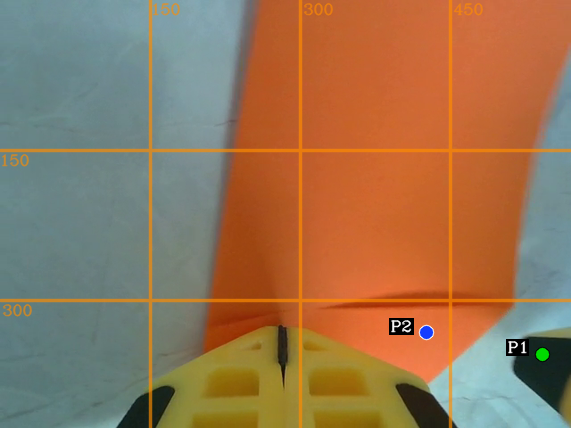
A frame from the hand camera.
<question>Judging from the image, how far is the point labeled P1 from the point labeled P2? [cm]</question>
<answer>about 4.2 cm</answer>
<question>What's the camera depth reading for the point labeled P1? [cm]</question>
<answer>about 12.9 cm</answer>
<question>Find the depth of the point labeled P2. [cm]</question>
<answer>about 13.3 cm</answer>
